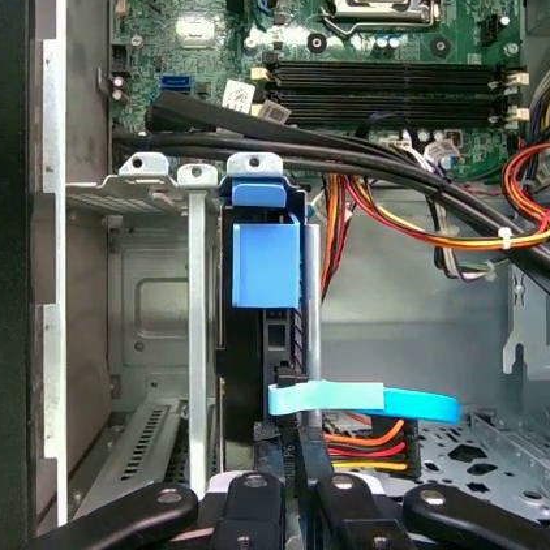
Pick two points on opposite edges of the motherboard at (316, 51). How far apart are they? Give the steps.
True size: about 24.0 cm
Endpoints: (112, 51), (519, 51)
Apparent size = 519 - 112 = 407 px
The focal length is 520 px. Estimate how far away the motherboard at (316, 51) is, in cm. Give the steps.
Distance = focal length * true size / apparent size = 520 * 24.0 / 407 = 30.7 cm
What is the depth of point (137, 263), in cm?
30.9
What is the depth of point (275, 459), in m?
0.154
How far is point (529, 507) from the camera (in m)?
0.215
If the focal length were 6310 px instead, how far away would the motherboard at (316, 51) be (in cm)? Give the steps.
Distance = focal length * true size / apparent size = 6310 * 24.0 / 407 = 372.1 cm
